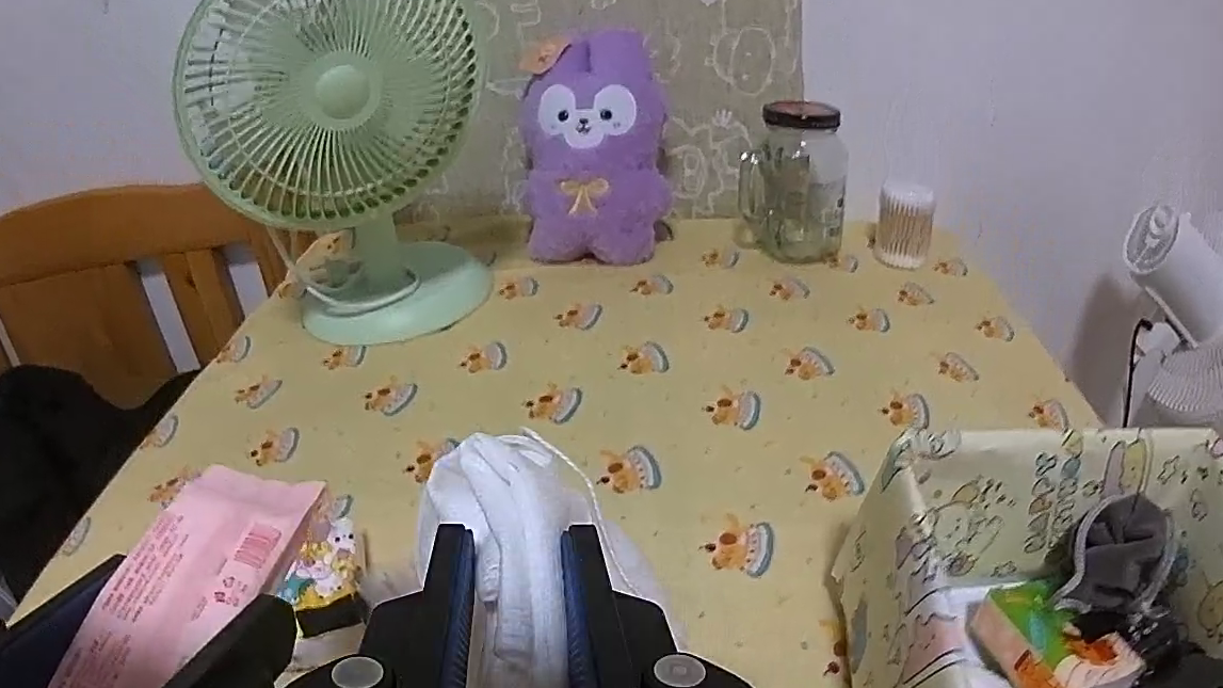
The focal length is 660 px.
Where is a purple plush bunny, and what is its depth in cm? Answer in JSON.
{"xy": [598, 195], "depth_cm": 55.9}
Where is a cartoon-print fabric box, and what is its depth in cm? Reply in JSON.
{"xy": [959, 508], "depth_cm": 21.9}
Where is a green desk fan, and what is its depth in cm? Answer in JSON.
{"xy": [332, 65], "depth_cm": 36.5}
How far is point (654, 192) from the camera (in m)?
0.57
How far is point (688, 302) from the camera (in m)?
0.52
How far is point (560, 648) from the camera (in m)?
0.11
